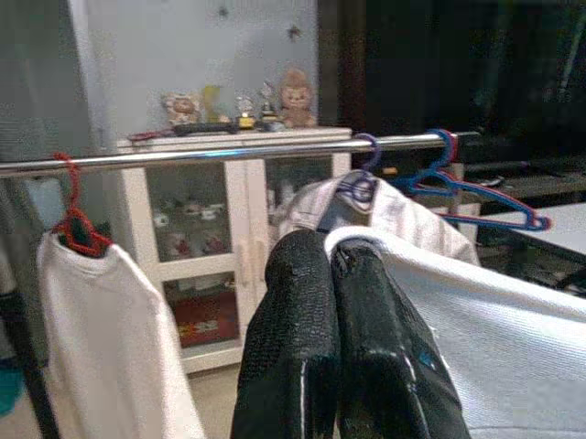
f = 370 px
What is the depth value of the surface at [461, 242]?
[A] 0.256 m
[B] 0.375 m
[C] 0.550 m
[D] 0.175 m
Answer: [C]
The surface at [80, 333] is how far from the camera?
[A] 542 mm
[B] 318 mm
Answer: [A]
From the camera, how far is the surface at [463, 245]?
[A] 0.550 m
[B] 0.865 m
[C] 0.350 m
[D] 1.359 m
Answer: [A]
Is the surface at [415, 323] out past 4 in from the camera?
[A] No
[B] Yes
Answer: [A]
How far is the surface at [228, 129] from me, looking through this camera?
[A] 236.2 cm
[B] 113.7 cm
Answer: [B]
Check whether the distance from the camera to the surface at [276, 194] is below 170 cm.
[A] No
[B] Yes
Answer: [B]
